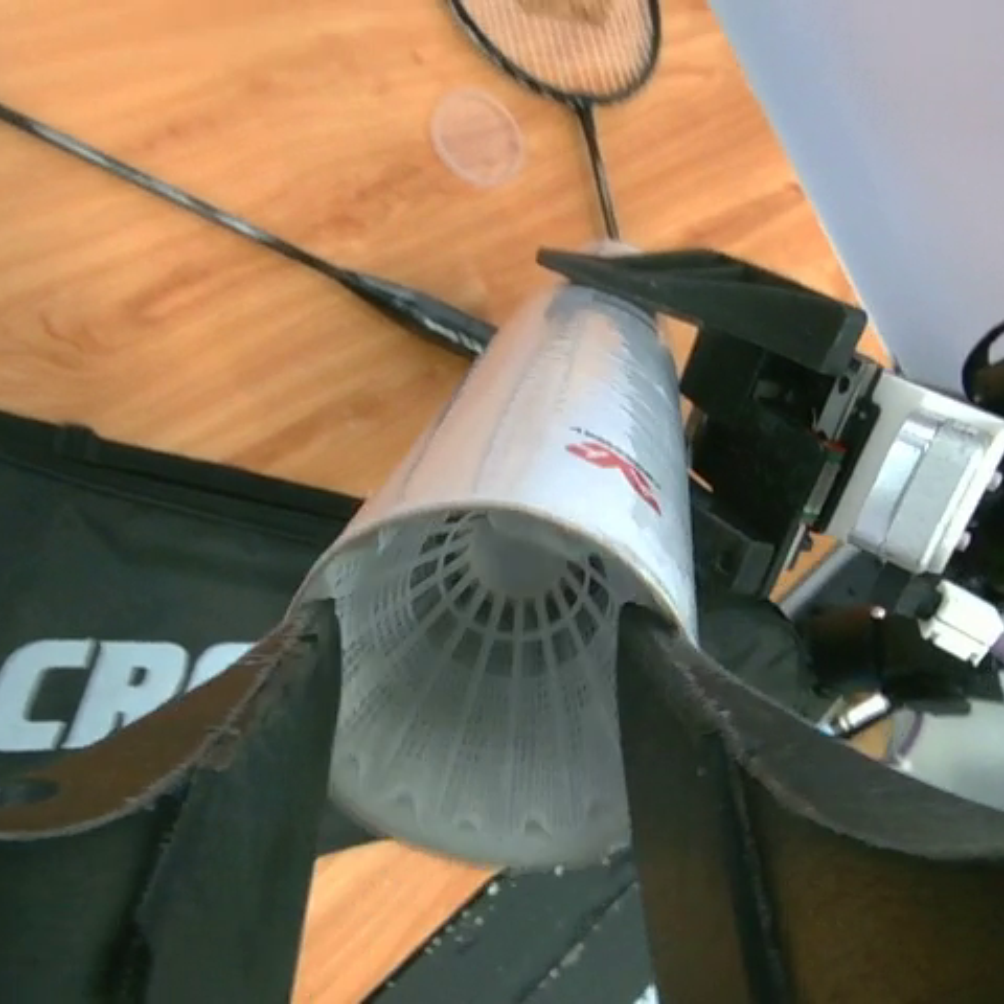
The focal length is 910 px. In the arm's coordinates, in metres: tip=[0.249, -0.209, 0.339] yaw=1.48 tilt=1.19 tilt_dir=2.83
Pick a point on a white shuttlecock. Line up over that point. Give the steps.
White shuttlecock: pixel (492, 693)
Spot straight below the gripper: (419, 629)
Offset right in the picture ~ 0.014 m
Offset up in the picture ~ -0.012 m
Picture right, in the arm's axes = (cos(yaw), sin(yaw)) = (cos(1.48), sin(1.48)) = (0.091, 0.996)
Picture up, in the arm's axes = (-sin(yaw), cos(yaw)) = (-0.996, 0.091)
Move = offset right * picture right + offset up * picture up = 0.014 * (0.091, 0.996) + (-0.012) * (-0.996, 0.091) = (0.013, 0.013) m
New position = tip + move = (0.249, -0.209) + (0.013, 0.013) = (0.262, -0.196) m
Distance to move = sqrt(0.013**2 + 0.013**2) = 0.018 m
Already lined up (within 0.02 m)? 0.018 < 0.02, so yes
